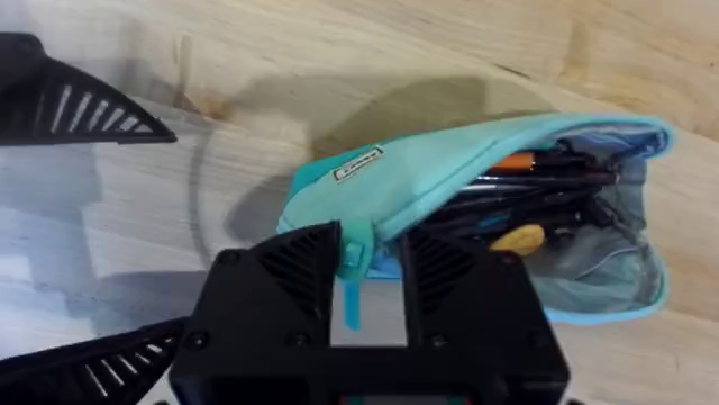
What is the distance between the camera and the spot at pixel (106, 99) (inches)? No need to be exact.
roughly 7 inches
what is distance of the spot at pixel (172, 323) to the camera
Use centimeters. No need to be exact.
roughly 21 centimeters
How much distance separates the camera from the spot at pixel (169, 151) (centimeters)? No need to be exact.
roughly 27 centimeters
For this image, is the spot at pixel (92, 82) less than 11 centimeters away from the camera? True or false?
false
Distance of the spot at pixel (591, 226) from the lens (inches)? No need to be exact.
roughly 11 inches
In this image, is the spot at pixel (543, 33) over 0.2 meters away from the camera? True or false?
true
